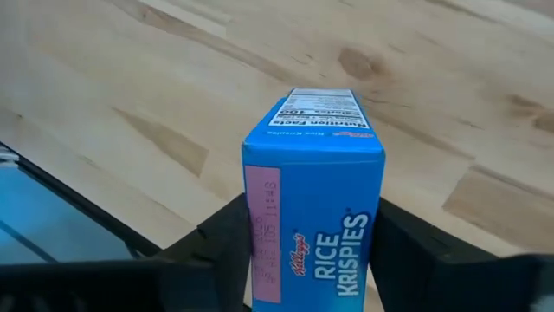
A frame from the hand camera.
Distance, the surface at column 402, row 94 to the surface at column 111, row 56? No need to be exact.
27 cm
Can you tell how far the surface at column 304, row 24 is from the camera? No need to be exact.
21 cm
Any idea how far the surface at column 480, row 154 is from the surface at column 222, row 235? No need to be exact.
19 cm
